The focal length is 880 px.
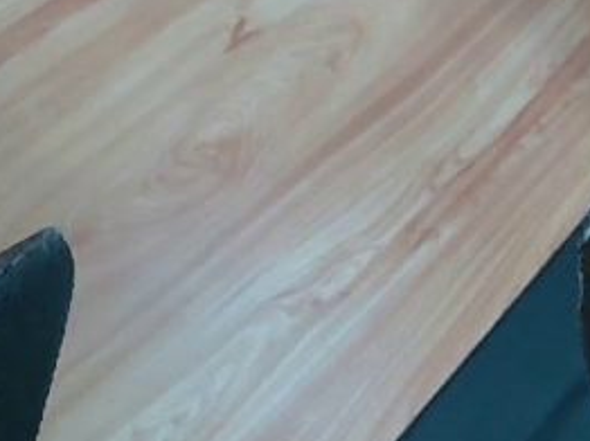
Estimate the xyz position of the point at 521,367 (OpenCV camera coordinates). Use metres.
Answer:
(0.118, 0.076, 0.461)

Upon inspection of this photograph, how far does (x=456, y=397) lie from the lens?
446 millimetres

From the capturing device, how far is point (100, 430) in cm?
38.9

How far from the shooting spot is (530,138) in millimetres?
503

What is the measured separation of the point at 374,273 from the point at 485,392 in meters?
0.082

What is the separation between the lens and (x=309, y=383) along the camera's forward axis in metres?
0.425

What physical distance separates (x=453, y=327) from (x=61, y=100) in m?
0.226

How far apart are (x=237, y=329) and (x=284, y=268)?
0.038 m

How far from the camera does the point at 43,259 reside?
0.137 m

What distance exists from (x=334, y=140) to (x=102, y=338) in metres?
0.154

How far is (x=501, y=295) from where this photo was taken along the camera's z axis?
0.471 meters

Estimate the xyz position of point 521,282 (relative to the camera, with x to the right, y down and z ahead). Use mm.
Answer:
(123, 33, 478)

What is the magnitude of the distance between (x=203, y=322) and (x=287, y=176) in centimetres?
8.5

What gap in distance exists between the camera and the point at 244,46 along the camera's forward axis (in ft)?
1.494

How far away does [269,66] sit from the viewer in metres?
0.457

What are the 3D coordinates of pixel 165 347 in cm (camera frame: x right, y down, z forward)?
(-5.8, 5.7, 40.7)

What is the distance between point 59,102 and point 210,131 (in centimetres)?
7.3

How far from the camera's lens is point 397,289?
0.452 meters
